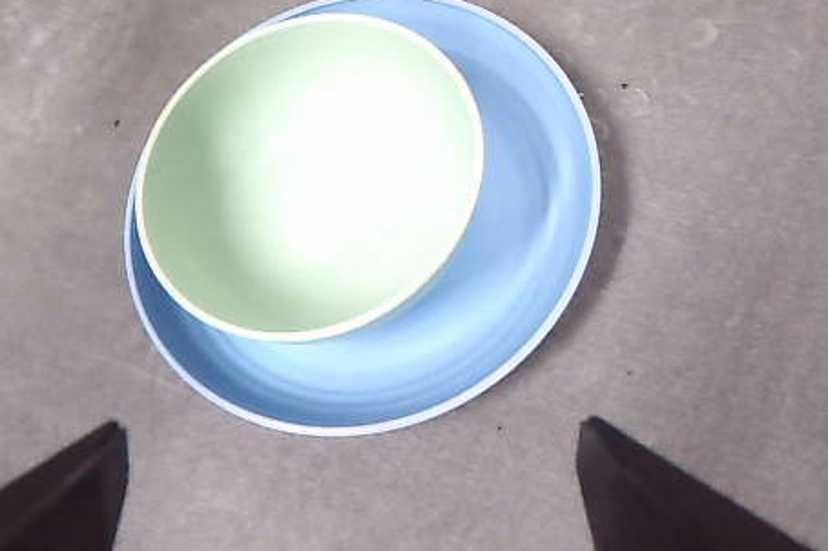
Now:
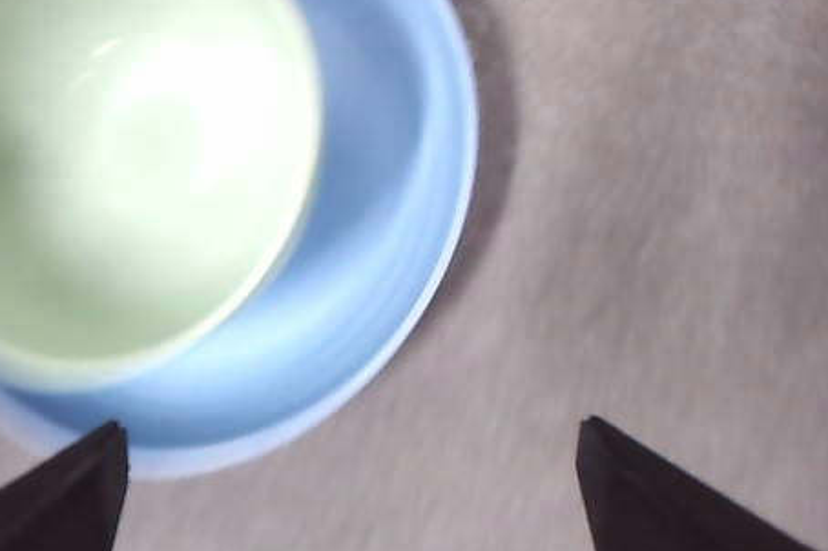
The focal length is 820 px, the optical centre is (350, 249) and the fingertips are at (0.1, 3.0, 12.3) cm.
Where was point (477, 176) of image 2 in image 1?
[594, 245]
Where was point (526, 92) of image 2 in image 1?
[637, 187]
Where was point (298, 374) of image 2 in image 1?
[424, 381]
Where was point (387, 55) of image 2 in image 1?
[526, 148]
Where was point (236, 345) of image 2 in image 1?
[367, 355]
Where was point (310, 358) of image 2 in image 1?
[436, 369]
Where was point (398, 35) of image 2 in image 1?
[536, 133]
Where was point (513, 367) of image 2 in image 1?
[610, 404]
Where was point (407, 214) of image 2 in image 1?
[531, 269]
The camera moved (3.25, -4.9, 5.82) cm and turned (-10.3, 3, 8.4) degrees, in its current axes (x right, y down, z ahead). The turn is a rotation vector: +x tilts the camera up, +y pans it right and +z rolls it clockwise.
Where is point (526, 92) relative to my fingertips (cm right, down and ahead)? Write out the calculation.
Match in image 1: (637, 187)
Lens distortion: small
With the camera's turn undone = (637, 187) rotated by (10.3, -3, -8.4) degrees = (576, -2)
Parallax in y = -2 - 92 = -94 px
Pixels from centre = -2 - 249 = -251 px
Depth = (focal length × move down - pixels from centre × move ahead) / parallax = (820 × (-4.9) - (-251) × 5.82) / (-94) = (-4018 - (-1460.82)) / (-94) = -2557.18 / (-94) = 27.2 cm
Right of the camera = (x - centre x) × depth / focal length = (526 - 350) × 27.2 / 820 = 5.8 cm
Down from the camera = (y - centre y) × depth / focal length = (92 - 249) × 27.2 / 820 = -5.2 cm
Offset = (right, down, depth) - fingertips = (5.8, -5.2, 27.2) - (0.1, 3.0, 12.3) = (5.7, -8.2, 14.9) cm
Between the fingers? no
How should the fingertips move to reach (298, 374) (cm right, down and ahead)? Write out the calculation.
Match in image 1: (424, 381)
Lens distortion: small
With the camera's turn undone = (424, 381) rotated by (10.3, -3, -8.4) degrees = (388, 224)
Parallax in y = 224 - 374 = -150 px
Pixels from centre = 224 - 249 = -25 px
Depth = (focal length × move down - pixels from centre × move ahead) / parallax = (820 × (-4.9) - (-25) × 5.82) / (-150) = (-4018 - (-145.5)) / (-150) = -3872.5 / (-150) = 25.8 cm
Right of the camera = (x - centre x) × depth / focal length = (298 - 350) × 25.8 / 820 = -1.6 cm
Down from the camera = (y - centre y) × depth / focal length = (374 - 249) × 25.8 / 820 = 3.9 cm
Offset = (right, down, depth) - fingertips = (-1.6, 3.9, 25.8) - (0.1, 3.0, 12.3) = (-1.7, 0.9, 13.5) cm
Between the fingers? no
